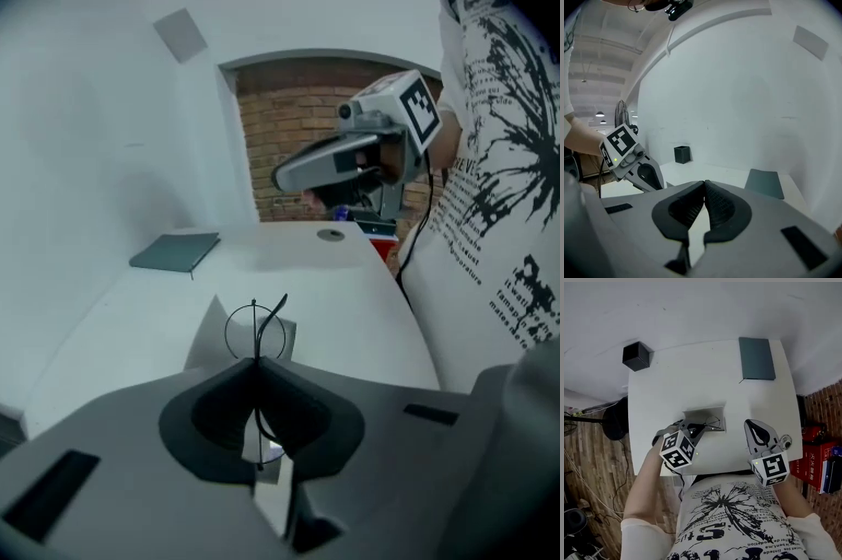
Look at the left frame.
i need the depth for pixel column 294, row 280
0.290 metres.
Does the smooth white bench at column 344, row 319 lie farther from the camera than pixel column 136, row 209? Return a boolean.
False
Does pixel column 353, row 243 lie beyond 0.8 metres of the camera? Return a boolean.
False
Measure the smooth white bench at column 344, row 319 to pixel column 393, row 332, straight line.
0.070 metres.
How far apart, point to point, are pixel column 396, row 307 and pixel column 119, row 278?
0.604 metres.
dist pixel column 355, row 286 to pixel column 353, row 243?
0.162 metres.
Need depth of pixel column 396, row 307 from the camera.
0.235 metres.
